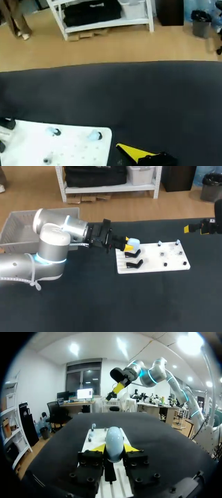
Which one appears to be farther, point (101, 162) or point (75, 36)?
point (75, 36)

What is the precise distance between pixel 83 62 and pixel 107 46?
0.345 metres

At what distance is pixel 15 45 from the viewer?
2.274 meters

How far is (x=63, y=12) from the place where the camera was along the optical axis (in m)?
1.881

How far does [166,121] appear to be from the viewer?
27.1 centimetres

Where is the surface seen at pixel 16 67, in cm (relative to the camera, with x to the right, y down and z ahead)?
(-120.7, -22.3, 179.3)

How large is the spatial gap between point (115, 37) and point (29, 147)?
1729mm

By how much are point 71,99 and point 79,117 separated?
0.177ft

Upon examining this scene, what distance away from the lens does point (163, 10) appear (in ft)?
5.586

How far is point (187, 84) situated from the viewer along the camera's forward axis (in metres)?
0.319

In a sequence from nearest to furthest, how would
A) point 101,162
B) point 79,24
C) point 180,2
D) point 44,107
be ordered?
point 101,162 < point 44,107 < point 180,2 < point 79,24

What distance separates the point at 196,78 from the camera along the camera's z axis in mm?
325

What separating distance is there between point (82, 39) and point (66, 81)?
165.7 cm

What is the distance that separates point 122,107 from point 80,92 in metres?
0.103

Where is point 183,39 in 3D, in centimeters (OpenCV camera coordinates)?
(85.1, -48.0, 162.1)

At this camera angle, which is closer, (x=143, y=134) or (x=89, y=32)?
(x=143, y=134)

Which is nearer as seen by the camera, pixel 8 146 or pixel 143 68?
pixel 8 146

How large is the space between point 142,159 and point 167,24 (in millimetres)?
2039

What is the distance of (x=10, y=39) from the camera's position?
2.521 m

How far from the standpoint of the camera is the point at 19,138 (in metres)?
0.277

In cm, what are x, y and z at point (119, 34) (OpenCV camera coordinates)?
(13.1, -58.3, 187.1)

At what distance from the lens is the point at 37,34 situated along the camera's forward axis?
7.777 ft

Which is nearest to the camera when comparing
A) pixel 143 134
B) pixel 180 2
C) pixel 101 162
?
pixel 101 162
